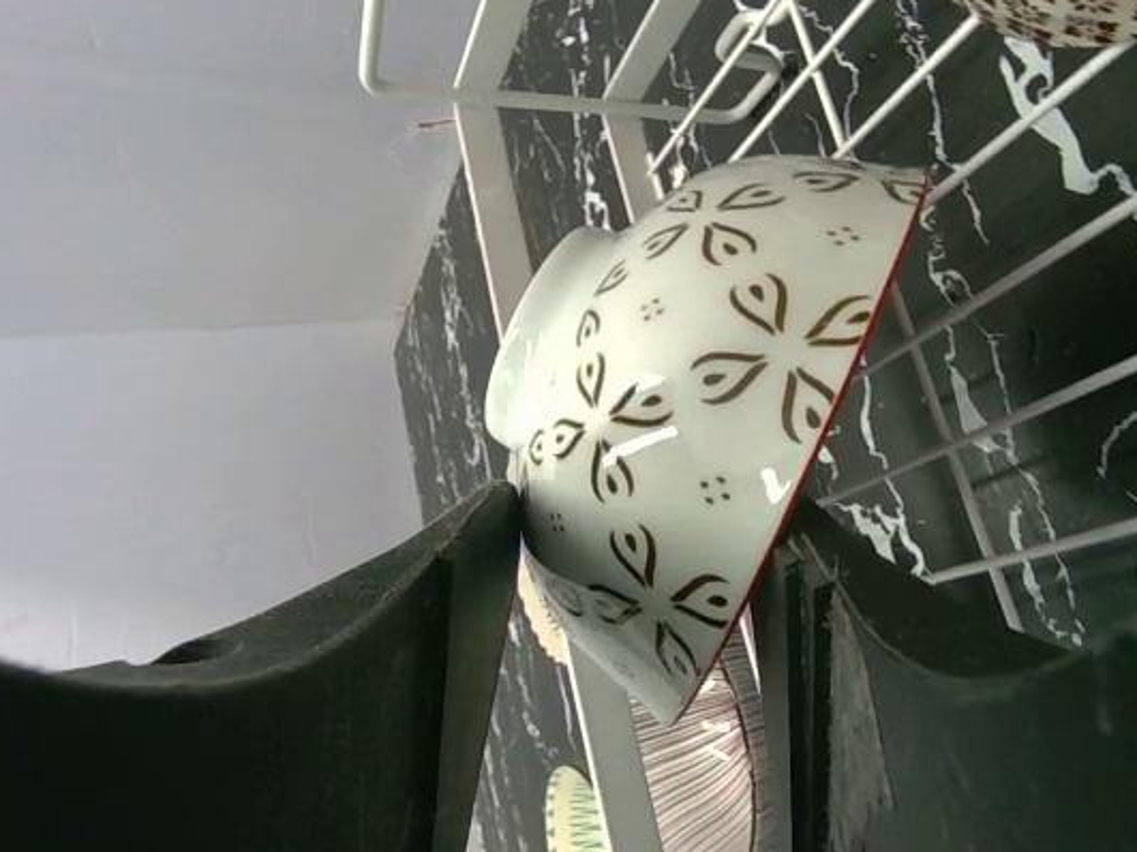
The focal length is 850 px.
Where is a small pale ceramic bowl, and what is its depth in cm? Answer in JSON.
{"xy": [681, 352], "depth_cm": 11.8}
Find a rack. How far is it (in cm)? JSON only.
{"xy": [510, 275], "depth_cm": 25.5}
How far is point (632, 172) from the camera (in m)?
0.288
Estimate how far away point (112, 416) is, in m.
0.819
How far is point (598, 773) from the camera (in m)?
0.217
